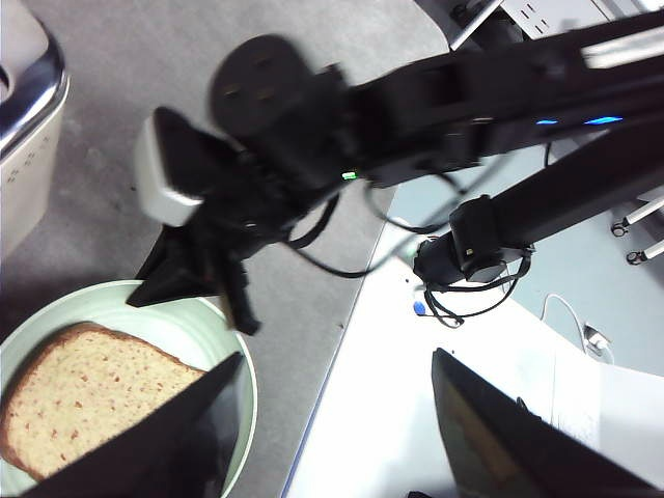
Query: As seen in the photo, which lies farther from the camera: the spot at x=323, y=23 or the spot at x=200, y=300? Tell me briefly.
Result: I think the spot at x=323, y=23.
Query: Hey, which is nearer the camera, the spot at x=442, y=157 or the spot at x=213, y=270? Tell me briefly.
Result: Looks like the spot at x=442, y=157.
Query: Tell me how much more distant the spot at x=34, y=360 is than the spot at x=268, y=135. Tell me briefly.
Result: Looks like 10.6 cm.
